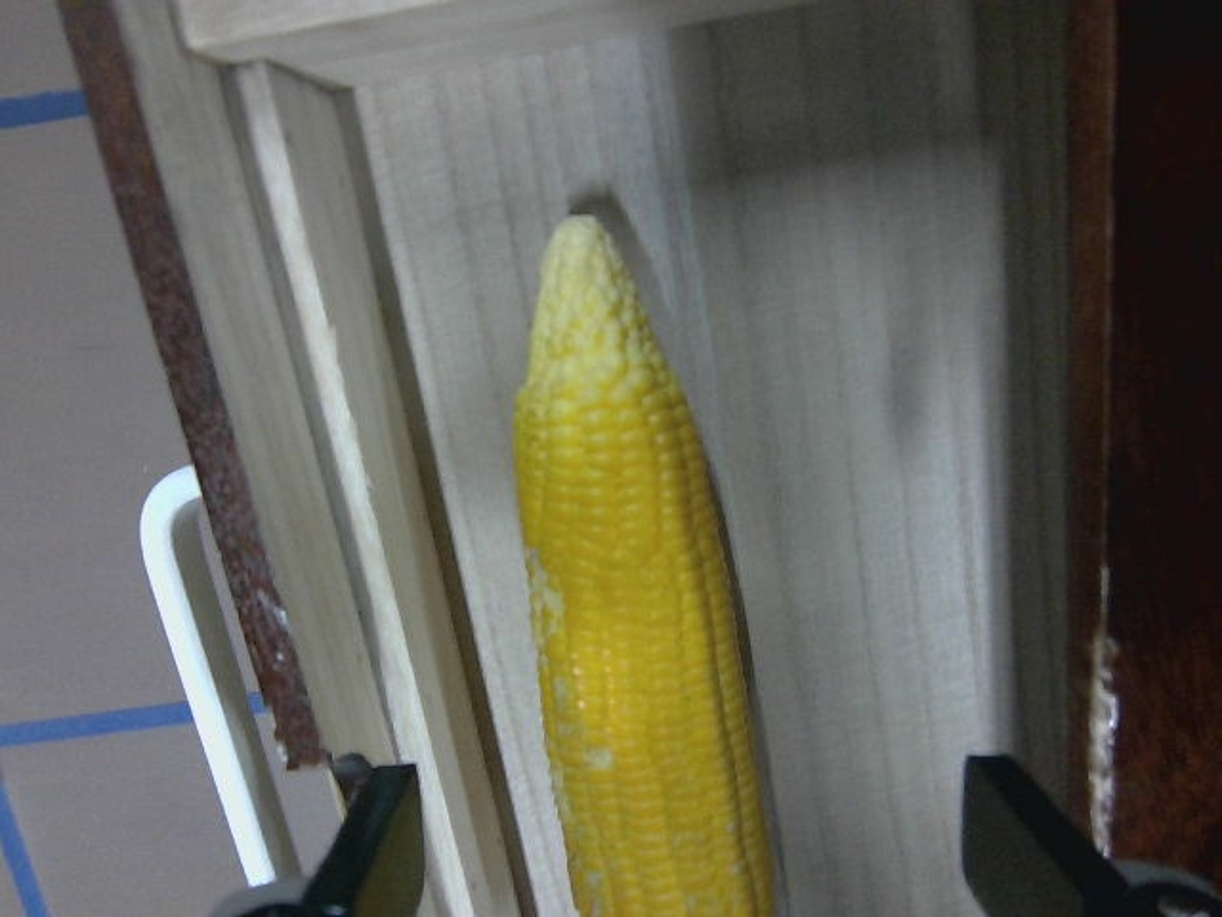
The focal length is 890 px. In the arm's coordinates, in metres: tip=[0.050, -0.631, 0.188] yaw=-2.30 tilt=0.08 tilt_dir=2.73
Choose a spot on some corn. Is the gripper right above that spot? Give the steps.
Corn: at (640, 633)
Spot straight below the gripper: (672, 707)
Gap right in the picture ≈ -0.005 m
Gap up in the picture ≈ 0.017 m
Picture right, in the arm's axes = (cos(yaw), sin(yaw)) = (cos(-2.30), sin(-2.30)) = (-0.666, -0.746)
Picture up, in the arm's axes = (-sin(yaw), cos(yaw)) = (0.746, -0.666)
Move = gap right * picture right + gap up * picture up = -0.005 * (-0.666, -0.746) + 0.017 * (0.746, -0.666) = (0.016, -0.008) m
Goal = tip + move = (0.050, -0.631) + (0.016, -0.008) = (0.066, -0.639) m
Length of the move = sqrt(0.016^2 + (-0.008)^2) = 0.018 m
Lined up (within 0.02 m)? 0.018 < 0.02, so yes
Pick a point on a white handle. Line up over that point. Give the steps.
White handle: at (193, 652)
Spot straight below the gripper: (672, 707)
Gap right in the picture ≈ -0.106 m
Gap up in the picture ≈ 0.010 m
Picture right, in the arm's axes = (cos(yaw), sin(yaw)) = (cos(-2.30), sin(-2.30)) = (-0.666, -0.746)
Picture up, in the arm's axes = (-sin(yaw), cos(yaw)) = (0.746, -0.666)
Move = gap right * picture right + gap up * picture up = -0.106 * (-0.666, -0.746) + 0.010 * (0.746, -0.666) = (0.078, 0.072) m
Goal = tip + move = (0.050, -0.631) + (0.078, 0.072) = (0.128, -0.559) m
Length of the move = sqrt(0.078^2 + 0.072^2) = 0.106 m
Lined up already (within 0.02 m)? 0.106 >= 0.02, so no
